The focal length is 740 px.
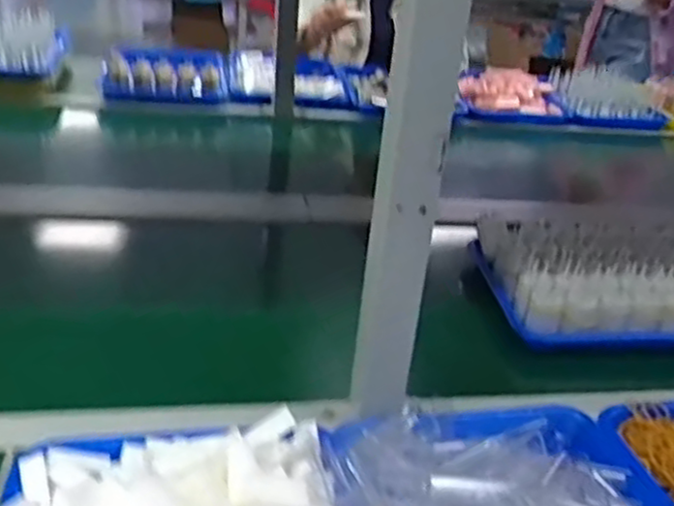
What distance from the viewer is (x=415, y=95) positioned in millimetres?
517

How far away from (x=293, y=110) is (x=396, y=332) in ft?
3.00

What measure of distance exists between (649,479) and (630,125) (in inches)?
41.63

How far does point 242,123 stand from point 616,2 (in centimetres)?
138.5

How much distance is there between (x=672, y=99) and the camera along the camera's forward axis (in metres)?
1.71

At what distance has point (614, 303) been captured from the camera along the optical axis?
2.648 ft

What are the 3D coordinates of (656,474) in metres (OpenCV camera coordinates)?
(0.273, 0.189, 0.615)

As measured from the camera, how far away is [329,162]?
1512mm

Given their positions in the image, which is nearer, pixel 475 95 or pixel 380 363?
pixel 380 363

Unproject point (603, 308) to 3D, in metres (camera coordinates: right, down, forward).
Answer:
(0.297, 0.062, 0.804)

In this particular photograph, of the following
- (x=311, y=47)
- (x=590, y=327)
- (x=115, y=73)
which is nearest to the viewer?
(x=590, y=327)

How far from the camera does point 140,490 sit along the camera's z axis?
0.47 meters

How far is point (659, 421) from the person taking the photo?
66.8cm

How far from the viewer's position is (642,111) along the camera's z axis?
68.50 inches

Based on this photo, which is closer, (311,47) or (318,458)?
(318,458)

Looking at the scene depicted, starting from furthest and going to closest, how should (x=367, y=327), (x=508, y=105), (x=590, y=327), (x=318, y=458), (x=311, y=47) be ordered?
(x=311, y=47)
(x=508, y=105)
(x=590, y=327)
(x=367, y=327)
(x=318, y=458)

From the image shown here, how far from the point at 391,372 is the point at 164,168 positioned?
940 millimetres

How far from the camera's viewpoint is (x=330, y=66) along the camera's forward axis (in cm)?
165.8

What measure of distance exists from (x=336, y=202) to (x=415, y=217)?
483mm

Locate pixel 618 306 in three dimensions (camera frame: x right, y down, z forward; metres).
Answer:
(0.313, 0.060, 0.803)

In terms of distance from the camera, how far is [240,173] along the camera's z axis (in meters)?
1.44

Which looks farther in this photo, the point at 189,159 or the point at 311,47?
the point at 311,47

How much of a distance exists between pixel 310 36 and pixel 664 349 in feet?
3.88
